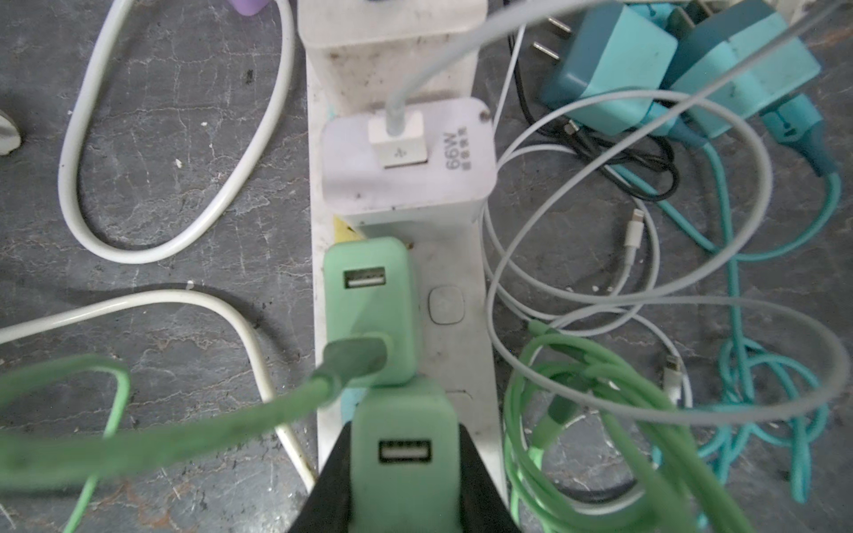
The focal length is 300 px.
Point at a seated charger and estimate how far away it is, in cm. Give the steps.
Pixel: (369, 304)
Edge pixels: (325, 317), (417, 307)
Size in the image = √((417 − 325)² + (317 − 307)²) = 93 px
Physical size ≈ 2.6 cm
Distance = focal length × physical size ÷ size in the image = 300 × 2.6 ÷ 93 = 8.4 cm
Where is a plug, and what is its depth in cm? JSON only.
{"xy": [404, 418], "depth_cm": 7.1}
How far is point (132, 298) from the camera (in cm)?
16.6
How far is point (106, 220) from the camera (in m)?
0.175
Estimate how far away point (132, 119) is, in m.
0.182
